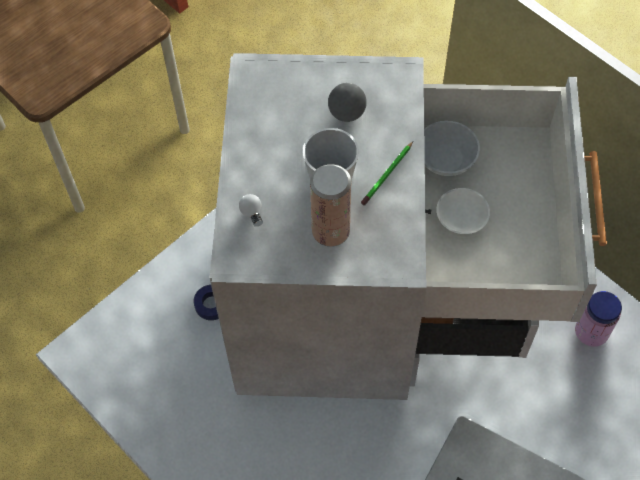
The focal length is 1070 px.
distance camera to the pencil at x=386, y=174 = 152 centimetres
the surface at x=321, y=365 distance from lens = 170 centimetres
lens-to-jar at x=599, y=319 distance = 177 centimetres
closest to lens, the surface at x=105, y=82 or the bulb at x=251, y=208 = the bulb at x=251, y=208
